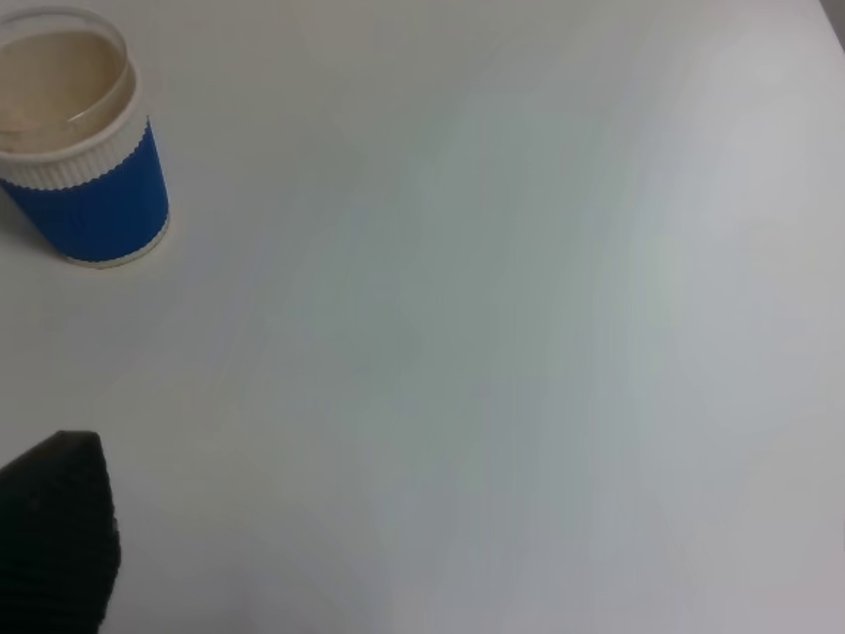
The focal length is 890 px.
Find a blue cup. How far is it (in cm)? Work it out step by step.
Pixel: (77, 162)
Edge pixels: (40, 9), (99, 265)
Size in pixels = sqrt((99 - 40)^2 + (265 - 9)^2) = 263 px
Real size ≈ 11.4 cm
Depth = focal length * real size / size in pixels = 890 * 11.4 / 263 = 38.6 cm
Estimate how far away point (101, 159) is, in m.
0.357
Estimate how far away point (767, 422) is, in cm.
37.3
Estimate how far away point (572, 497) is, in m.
0.350
